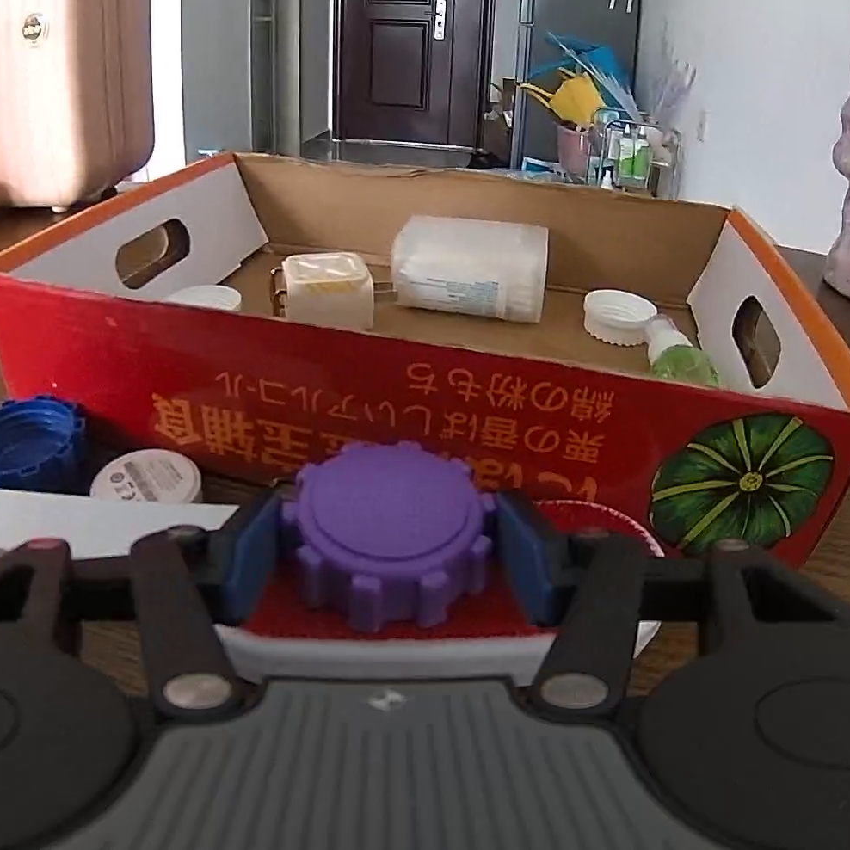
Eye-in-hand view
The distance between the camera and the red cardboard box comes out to 191 millimeters.
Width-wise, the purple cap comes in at 43 millimeters.
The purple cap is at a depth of 128 millimeters.
